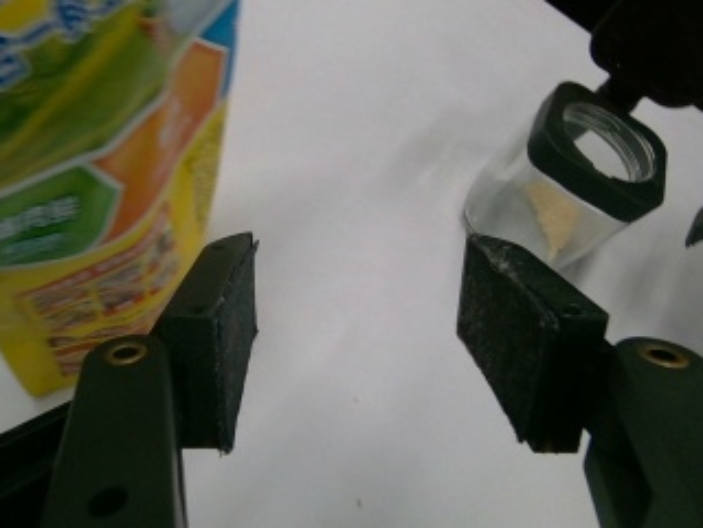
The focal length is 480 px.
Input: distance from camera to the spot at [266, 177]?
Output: Depth: 27.9 centimetres.
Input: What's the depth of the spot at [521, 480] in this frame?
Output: Looks like 24.8 centimetres.
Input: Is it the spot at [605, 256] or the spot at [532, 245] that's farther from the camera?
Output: The spot at [605, 256] is further.
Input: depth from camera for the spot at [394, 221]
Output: Somewhere near 29.9 centimetres.
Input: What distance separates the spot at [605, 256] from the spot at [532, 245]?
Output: My estimate is 8.7 centimetres.
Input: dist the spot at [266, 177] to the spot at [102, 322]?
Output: roughly 14.3 centimetres
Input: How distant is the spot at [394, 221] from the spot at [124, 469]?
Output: ~25.9 centimetres
